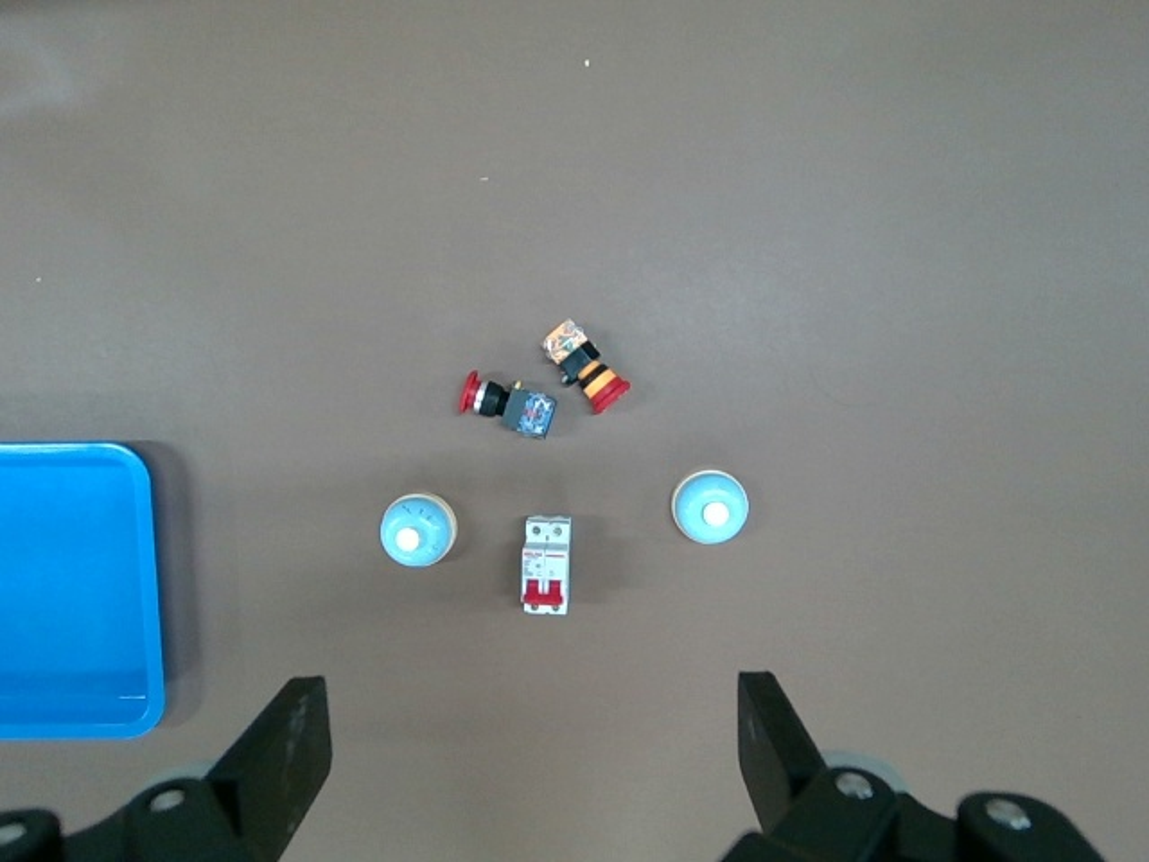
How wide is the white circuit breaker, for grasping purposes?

3.5 centimeters

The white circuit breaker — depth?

54.6 centimeters

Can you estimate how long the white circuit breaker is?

7.7 centimeters

